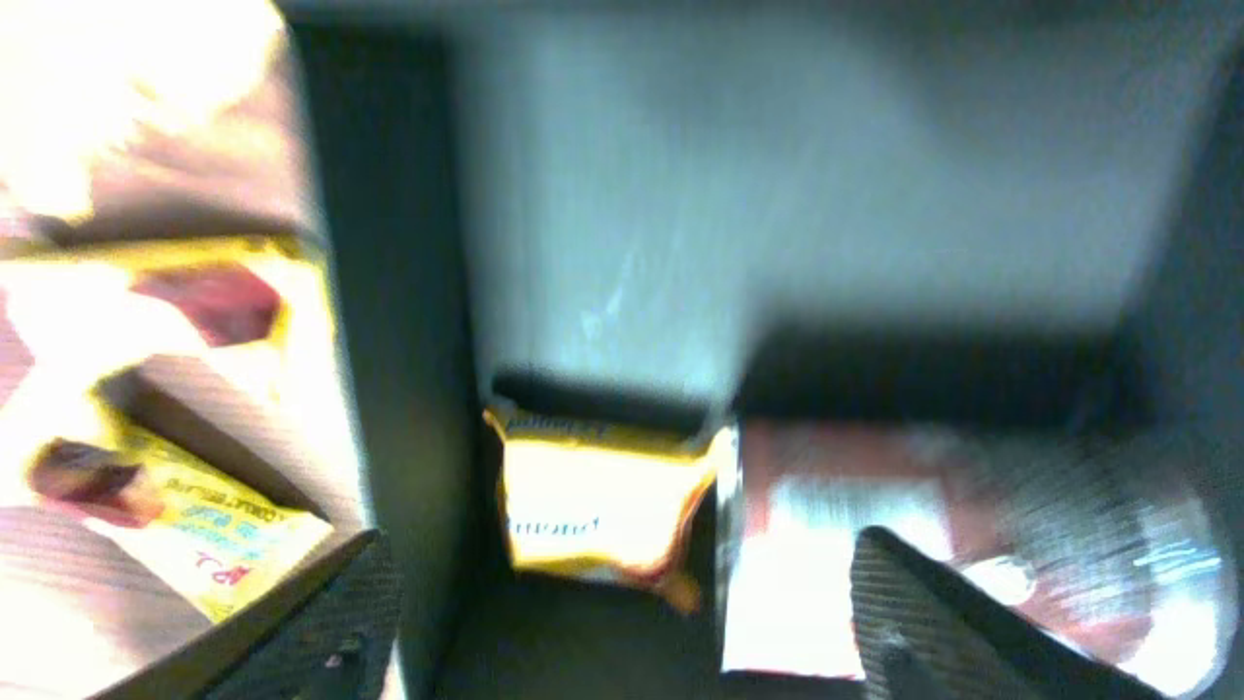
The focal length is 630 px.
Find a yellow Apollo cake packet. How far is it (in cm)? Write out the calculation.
Location: (607, 483)
Opposite edges: (596, 579), (611, 425)
Apparent span = √((611 − 596)² + (579 − 425)²) = 155 px
Actual span ≈ 5.0 cm
Distance from the camera = focal length × actual span ÷ apparent span = 630 × 5.0 ÷ 155 = 20.3 cm
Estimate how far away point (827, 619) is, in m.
0.15
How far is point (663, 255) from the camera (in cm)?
18.8
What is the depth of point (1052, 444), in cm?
16.7
